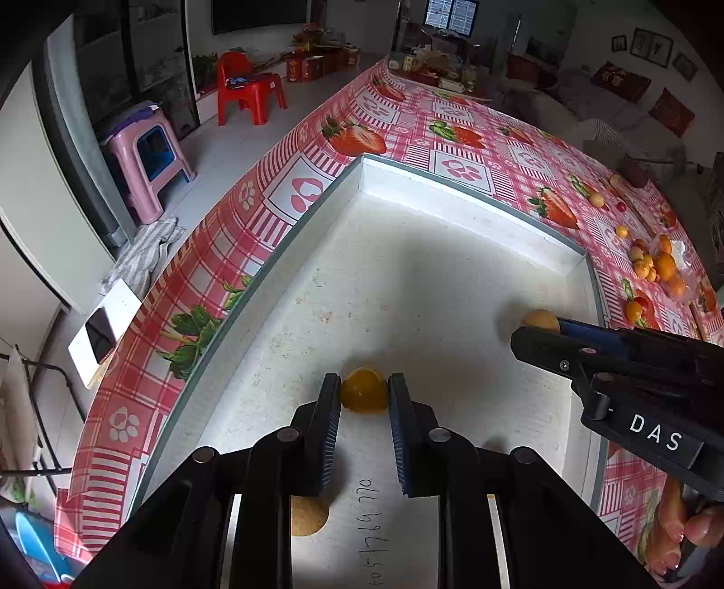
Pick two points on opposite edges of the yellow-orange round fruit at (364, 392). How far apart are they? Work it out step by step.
Physical span ≈ 2.0 cm
Endpoints: (364, 367), (364, 412)
Span in pixels = 412 - 367 = 45 px
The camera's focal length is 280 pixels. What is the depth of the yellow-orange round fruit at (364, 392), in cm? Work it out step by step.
Distance = focal length * physical span / span in pixels = 280 * 2.0 / 45 = 12.4 cm
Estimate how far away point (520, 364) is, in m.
0.15
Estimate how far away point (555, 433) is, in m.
0.13
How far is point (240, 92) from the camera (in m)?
1.24
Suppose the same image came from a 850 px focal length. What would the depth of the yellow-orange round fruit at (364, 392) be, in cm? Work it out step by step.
Distance = focal length * physical span / span in pixels = 850 * 2.0 / 45 = 37.8 cm
